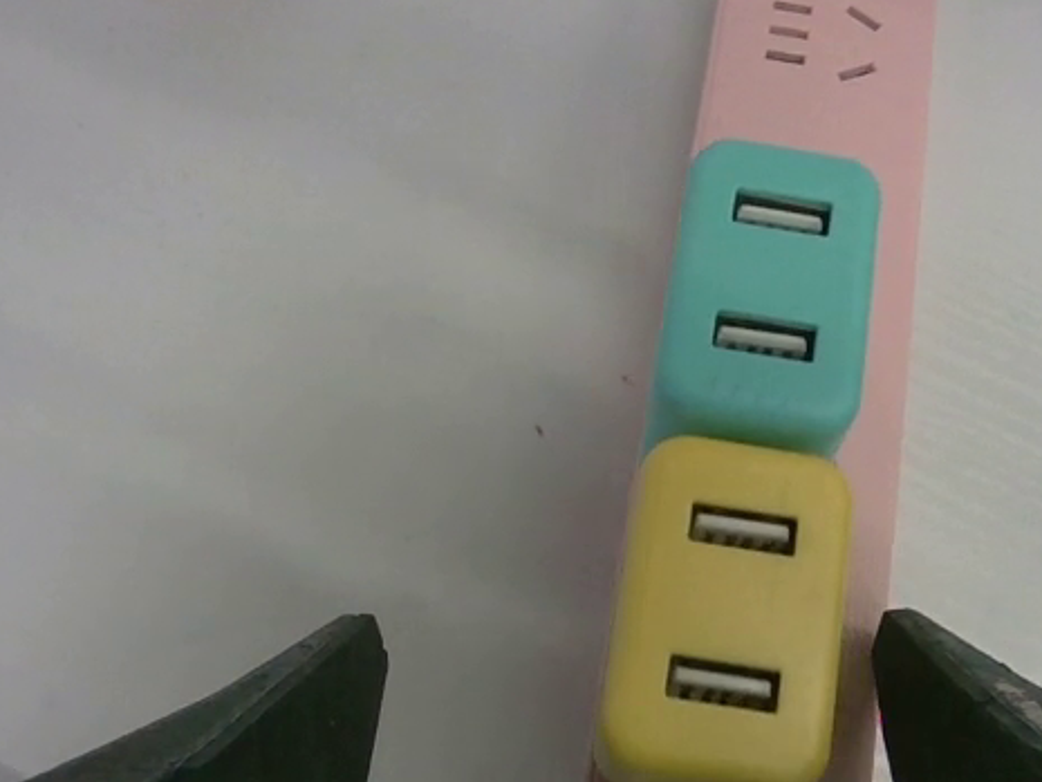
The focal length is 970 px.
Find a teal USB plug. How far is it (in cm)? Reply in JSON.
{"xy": [776, 249], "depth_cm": 12.1}
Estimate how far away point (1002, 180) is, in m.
0.216
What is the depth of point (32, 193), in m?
0.201
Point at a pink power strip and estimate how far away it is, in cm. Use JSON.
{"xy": [821, 32], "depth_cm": 18.9}
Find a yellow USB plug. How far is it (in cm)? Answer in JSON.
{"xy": [729, 615], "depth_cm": 10.8}
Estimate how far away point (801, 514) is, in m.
0.112
